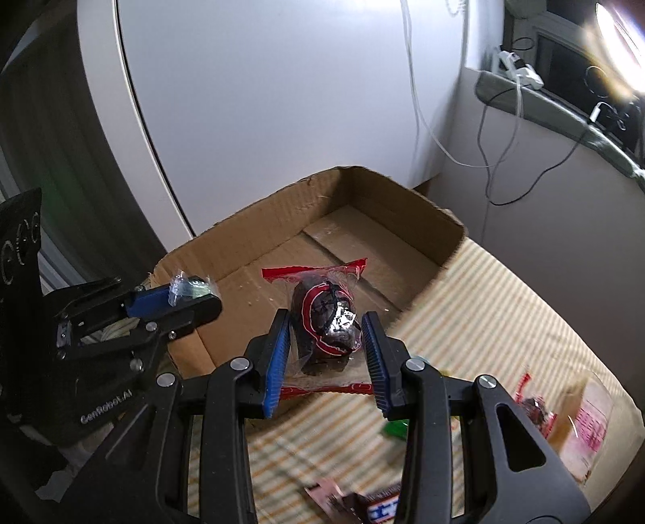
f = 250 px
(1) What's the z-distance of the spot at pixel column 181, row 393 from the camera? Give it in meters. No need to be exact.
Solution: 0.06 meters
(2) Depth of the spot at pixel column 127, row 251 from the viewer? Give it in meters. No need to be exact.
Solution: 0.33 meters
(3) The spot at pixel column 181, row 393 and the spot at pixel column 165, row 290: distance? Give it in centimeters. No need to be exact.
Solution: 10 centimeters
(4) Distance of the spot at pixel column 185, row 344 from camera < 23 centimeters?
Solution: yes
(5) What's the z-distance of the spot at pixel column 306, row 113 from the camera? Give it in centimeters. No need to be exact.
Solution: 28 centimeters
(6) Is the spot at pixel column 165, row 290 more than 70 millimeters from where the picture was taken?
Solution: yes
